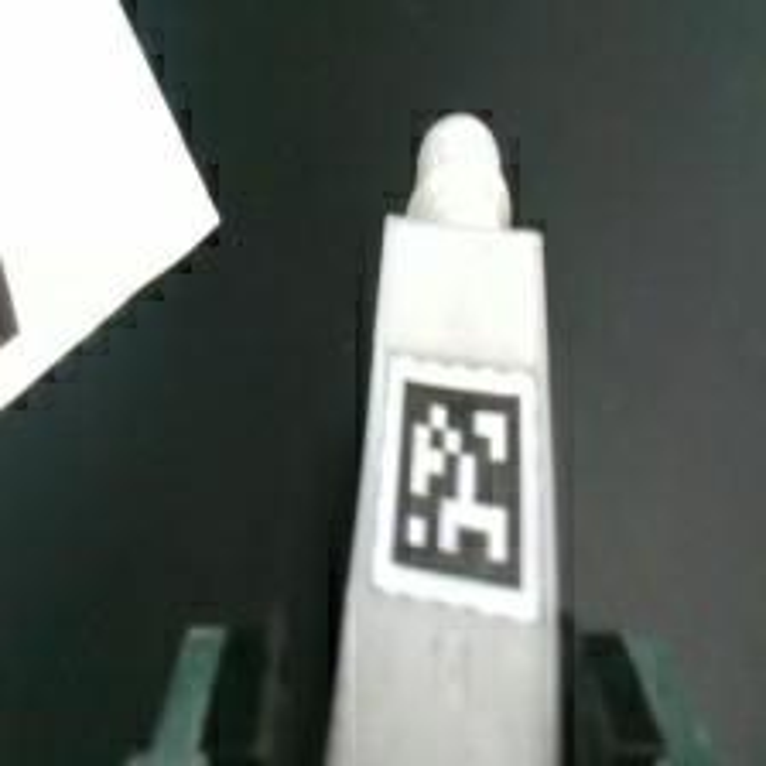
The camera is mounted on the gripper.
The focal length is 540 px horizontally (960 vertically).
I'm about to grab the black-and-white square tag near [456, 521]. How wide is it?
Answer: 2.4 cm
